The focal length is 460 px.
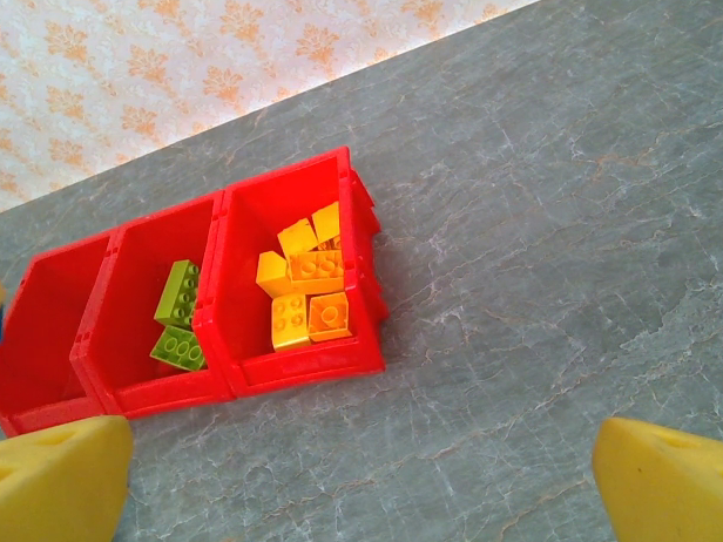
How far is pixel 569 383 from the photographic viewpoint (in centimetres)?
29.5

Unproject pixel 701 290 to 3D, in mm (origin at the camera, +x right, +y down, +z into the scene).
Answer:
(220, 13, 294)

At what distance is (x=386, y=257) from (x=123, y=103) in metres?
0.478

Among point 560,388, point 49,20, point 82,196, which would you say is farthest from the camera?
point 82,196

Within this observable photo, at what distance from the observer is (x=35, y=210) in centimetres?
71.6

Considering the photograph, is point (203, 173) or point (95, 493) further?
point (203, 173)

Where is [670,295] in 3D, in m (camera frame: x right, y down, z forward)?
(0.204, 0.016, 0.300)

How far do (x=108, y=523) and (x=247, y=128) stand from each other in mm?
579

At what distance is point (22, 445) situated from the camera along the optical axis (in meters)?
0.077

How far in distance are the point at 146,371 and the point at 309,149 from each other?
0.954 feet

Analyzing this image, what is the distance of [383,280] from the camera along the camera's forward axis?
393mm

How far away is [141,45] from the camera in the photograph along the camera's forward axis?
57.2 cm

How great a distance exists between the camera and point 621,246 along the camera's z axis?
0.329 meters

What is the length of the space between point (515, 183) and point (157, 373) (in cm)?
36.7

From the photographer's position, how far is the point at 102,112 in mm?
645

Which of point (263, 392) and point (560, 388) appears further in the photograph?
point (263, 392)

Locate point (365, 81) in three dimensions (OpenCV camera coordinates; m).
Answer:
(0.005, -0.232, 0.559)

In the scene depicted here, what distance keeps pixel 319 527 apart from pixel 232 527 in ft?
0.228

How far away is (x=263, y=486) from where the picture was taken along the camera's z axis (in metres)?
0.337

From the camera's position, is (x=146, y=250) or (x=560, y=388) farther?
(x=146, y=250)

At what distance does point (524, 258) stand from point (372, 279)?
119 millimetres

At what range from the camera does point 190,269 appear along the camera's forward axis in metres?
0.442

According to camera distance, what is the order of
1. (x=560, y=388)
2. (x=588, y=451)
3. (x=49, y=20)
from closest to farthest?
(x=588, y=451) < (x=560, y=388) < (x=49, y=20)
